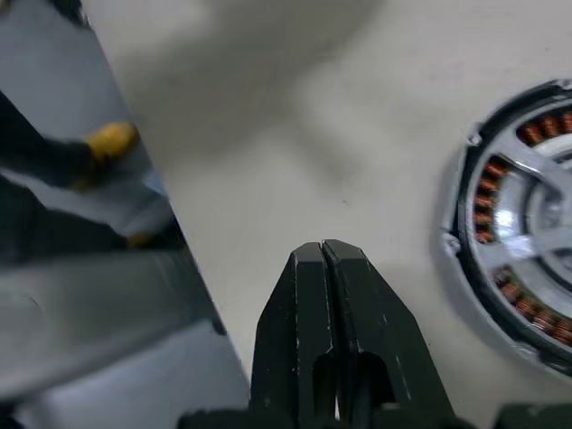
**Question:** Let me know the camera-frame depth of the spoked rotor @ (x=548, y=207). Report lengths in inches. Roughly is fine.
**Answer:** 4

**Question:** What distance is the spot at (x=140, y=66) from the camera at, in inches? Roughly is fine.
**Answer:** 7

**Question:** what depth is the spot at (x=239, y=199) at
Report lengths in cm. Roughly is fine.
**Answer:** 15

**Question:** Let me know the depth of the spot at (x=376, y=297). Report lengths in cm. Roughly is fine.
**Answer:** 7

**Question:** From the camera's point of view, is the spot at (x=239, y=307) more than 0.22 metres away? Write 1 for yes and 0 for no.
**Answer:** 0

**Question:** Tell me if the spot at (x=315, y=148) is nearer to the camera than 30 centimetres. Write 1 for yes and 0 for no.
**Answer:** 1

